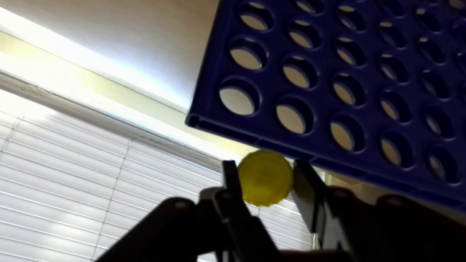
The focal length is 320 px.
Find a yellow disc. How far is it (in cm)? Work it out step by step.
Pixel: (265, 182)
Opposite edges: (261, 149), (271, 205)
Size in the image = sqrt((271 - 261)**2 + (205 - 149)**2) = 57 px
Physical size ~ 2.8 cm
Depth = focal length * physical size / size in the image = 320 * 2.8 / 57 = 15.7 cm
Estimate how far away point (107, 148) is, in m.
0.605
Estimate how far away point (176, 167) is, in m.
0.660
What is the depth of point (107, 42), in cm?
53.3
